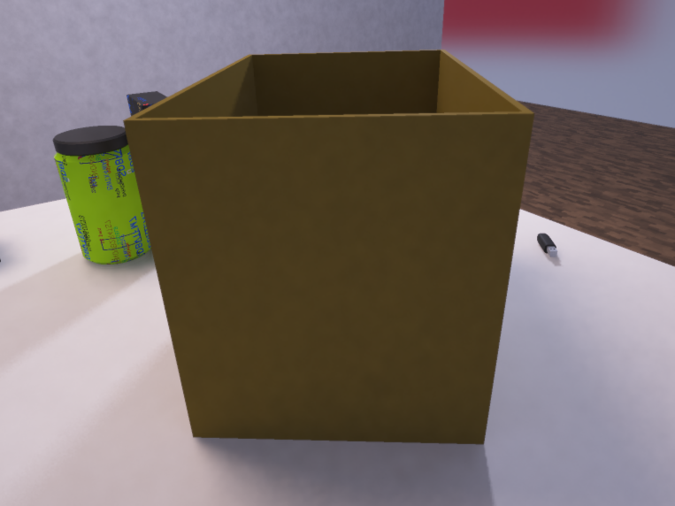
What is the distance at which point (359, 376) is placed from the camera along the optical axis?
0.314 meters

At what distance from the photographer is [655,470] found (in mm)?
316

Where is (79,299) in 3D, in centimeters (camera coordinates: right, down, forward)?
(-26.7, 4.8, 51.2)

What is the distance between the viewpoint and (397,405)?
324 mm

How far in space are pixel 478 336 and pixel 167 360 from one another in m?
0.264

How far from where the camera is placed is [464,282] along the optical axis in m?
0.279

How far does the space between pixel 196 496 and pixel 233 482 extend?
2.3 cm

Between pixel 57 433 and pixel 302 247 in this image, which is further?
pixel 57 433

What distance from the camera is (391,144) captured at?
245 millimetres

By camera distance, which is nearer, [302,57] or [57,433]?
[57,433]

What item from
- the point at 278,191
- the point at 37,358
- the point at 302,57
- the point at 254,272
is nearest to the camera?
the point at 278,191

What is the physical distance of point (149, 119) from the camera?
24.5 cm

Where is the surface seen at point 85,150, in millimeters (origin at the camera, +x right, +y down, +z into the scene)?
(-262, -106, 513)

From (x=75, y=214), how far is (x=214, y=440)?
1.103ft

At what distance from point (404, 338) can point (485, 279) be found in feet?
0.196

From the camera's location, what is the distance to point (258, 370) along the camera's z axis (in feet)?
1.037

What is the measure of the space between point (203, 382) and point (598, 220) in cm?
264.6

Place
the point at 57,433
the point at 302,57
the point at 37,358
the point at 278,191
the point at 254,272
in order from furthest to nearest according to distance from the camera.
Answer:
the point at 302,57 → the point at 37,358 → the point at 57,433 → the point at 254,272 → the point at 278,191

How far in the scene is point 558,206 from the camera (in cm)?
271.9

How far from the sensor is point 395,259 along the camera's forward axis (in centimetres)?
27.4

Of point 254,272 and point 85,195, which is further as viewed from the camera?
point 85,195

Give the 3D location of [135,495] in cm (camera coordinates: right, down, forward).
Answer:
(-12.5, 15.0, 30.8)

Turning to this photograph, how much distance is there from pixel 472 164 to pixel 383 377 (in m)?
0.144
